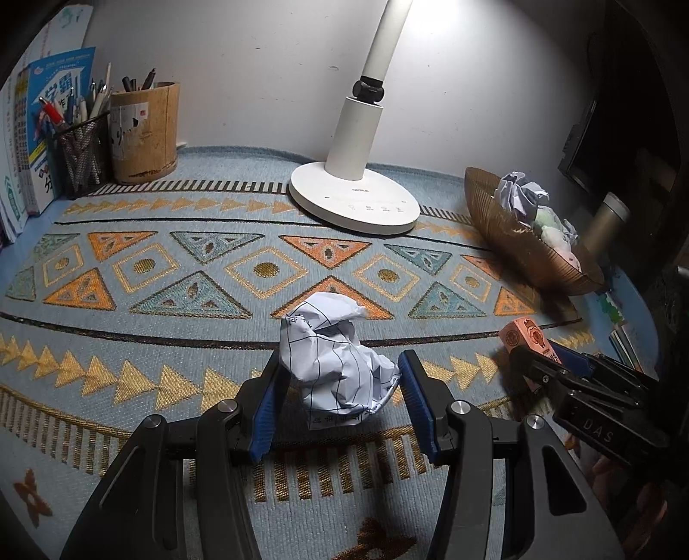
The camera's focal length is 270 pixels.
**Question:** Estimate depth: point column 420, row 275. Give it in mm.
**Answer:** Estimated at 236 mm.

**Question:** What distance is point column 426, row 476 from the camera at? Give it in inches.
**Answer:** Estimated at 4.4 in.

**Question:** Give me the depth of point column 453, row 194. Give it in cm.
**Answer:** 41.4 cm or so.

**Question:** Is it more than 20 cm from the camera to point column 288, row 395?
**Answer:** No.

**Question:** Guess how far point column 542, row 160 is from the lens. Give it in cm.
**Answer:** I'd say 39.1 cm.

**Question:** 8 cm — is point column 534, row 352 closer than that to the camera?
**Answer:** No.

